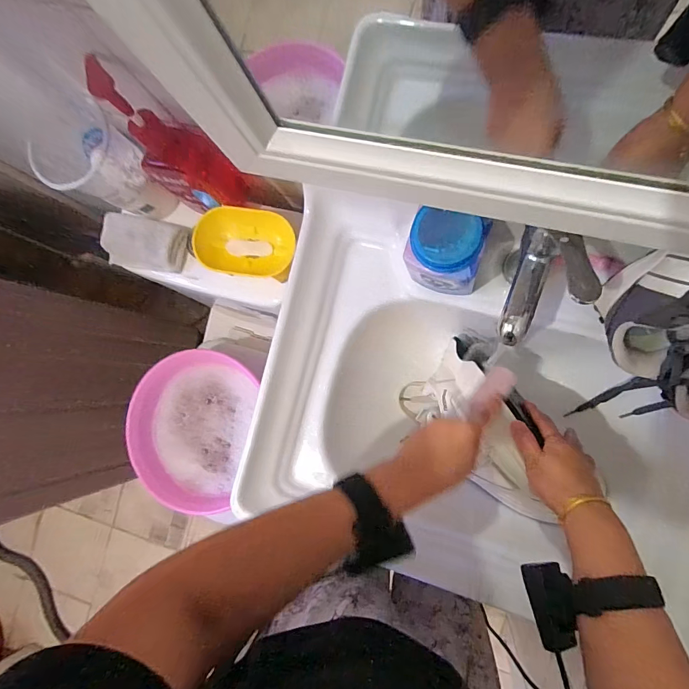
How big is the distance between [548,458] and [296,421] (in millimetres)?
336

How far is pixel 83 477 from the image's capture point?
116.8 cm

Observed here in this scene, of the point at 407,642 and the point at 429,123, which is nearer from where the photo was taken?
the point at 407,642

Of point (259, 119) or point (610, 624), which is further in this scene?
point (610, 624)

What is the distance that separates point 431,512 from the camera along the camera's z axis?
0.49m

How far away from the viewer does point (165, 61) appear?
0.622ft

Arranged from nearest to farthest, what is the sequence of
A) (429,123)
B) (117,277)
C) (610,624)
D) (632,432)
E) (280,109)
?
1. (610,624)
2. (632,432)
3. (429,123)
4. (280,109)
5. (117,277)

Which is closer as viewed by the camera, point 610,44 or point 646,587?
point 646,587

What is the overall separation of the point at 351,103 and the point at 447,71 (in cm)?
14.3

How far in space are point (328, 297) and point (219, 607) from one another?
1.283 ft

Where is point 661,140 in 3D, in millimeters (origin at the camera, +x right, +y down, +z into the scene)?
(323, -205, 377)

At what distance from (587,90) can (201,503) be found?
0.99 m

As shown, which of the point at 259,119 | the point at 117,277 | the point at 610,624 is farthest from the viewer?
the point at 117,277

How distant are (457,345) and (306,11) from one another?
1.66 meters

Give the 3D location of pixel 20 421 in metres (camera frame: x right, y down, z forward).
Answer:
(-0.765, 0.190, 1.000)

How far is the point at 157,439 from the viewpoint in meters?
0.89

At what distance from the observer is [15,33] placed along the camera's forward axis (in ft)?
1.70

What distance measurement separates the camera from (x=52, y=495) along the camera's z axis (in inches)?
43.78

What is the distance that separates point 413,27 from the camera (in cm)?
56.5

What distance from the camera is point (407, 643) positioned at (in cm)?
38.8

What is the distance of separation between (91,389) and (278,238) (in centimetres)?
92.5

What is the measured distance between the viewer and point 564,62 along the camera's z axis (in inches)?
20.29

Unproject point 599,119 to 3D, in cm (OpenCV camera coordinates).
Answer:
(35.7, -31.0, 52.8)
